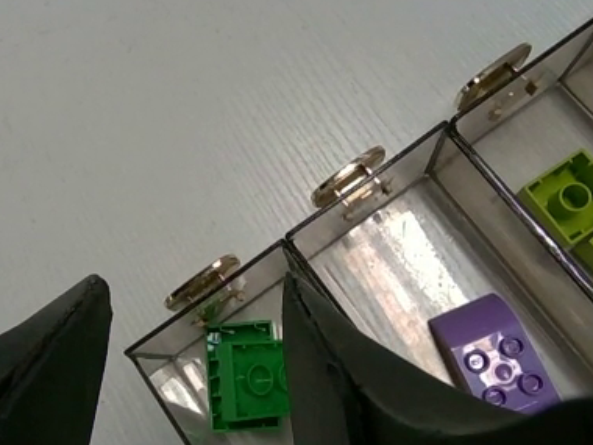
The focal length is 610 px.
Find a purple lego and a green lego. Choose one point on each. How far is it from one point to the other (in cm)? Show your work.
Purple lego: pixel (481, 339), depth ≈ 26.2 cm
Green lego: pixel (575, 199), depth ≈ 27.2 cm
Difference across the image ≈ 7.7 cm
Depth difference = 27.2 - 26.2 = 1.0 cm
Straight-line distance = √(difference across the image² + depth difference²) = √(7.7² + 1.0²) = 7.8 cm
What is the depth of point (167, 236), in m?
0.32
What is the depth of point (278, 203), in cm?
31.4
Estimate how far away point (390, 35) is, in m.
0.32
